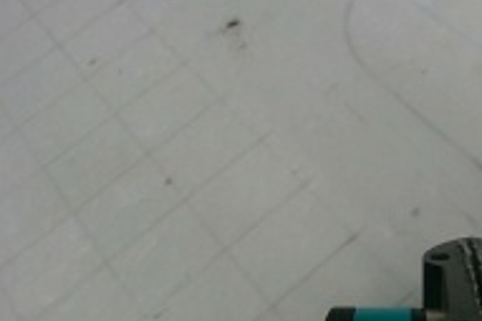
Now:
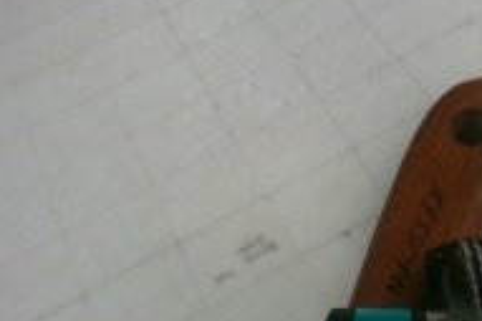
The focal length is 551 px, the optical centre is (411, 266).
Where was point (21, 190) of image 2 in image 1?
out of view
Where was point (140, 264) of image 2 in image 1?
out of view
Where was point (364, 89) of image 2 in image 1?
out of view
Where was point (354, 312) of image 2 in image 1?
on the gripper
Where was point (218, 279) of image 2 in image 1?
out of view
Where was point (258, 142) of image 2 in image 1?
out of view
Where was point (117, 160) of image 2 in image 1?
out of view
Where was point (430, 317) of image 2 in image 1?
on the gripper
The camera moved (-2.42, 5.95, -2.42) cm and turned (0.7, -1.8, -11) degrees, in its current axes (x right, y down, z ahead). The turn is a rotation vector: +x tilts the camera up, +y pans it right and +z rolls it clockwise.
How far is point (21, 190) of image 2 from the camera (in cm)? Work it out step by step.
Match in image 1: out of view, so can't triangulate
Estimated depth ≈ 13.9 cm
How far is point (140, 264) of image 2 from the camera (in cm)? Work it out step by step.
Match in image 1: out of view, so can't triangulate
Estimated depth ≈ 12.6 cm
